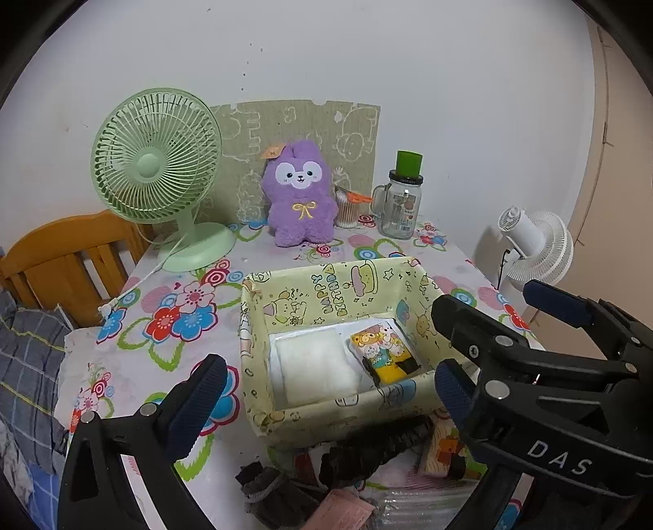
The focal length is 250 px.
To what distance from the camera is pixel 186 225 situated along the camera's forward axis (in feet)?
1.369

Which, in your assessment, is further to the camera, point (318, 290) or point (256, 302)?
point (318, 290)

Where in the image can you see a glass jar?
[403, 208]

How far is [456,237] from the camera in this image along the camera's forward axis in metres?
0.736

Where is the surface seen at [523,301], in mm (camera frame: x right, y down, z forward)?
(1076, 93, 1086)

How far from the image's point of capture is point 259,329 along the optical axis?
242 mm

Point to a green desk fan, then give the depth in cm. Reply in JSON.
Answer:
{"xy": [157, 172], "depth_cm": 25.8}

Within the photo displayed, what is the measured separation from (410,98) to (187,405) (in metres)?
0.661

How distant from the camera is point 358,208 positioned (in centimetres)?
53.7

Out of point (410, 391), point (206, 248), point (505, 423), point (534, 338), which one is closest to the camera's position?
point (505, 423)

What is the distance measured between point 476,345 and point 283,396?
197 mm

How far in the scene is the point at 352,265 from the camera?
0.272 metres

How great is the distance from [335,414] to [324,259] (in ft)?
1.099

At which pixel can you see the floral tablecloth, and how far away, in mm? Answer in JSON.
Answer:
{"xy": [164, 309], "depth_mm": 333}

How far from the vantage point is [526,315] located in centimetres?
109.0

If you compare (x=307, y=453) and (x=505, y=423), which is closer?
(x=505, y=423)

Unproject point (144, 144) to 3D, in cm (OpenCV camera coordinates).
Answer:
(-24.9, -18.9, 22.7)

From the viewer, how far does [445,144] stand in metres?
0.537

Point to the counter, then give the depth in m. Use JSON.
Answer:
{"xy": [170, 347], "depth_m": 0.280}

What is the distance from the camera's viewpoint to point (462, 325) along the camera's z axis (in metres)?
0.092

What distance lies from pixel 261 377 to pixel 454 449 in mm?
187
